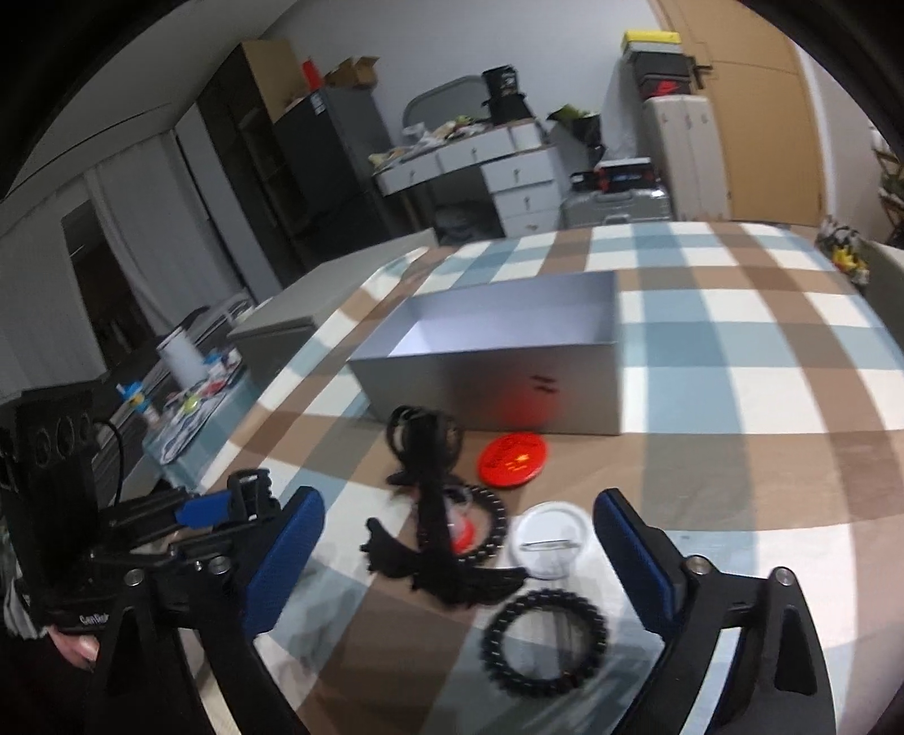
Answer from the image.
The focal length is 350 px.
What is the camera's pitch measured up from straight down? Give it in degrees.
roughly 59 deg

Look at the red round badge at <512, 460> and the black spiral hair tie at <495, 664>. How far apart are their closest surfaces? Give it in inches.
roughly 2.5 in

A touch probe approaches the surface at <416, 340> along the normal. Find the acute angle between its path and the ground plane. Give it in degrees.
roughly 1 deg

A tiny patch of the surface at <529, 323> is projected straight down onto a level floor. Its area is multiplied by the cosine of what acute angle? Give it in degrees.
roughly 86 deg

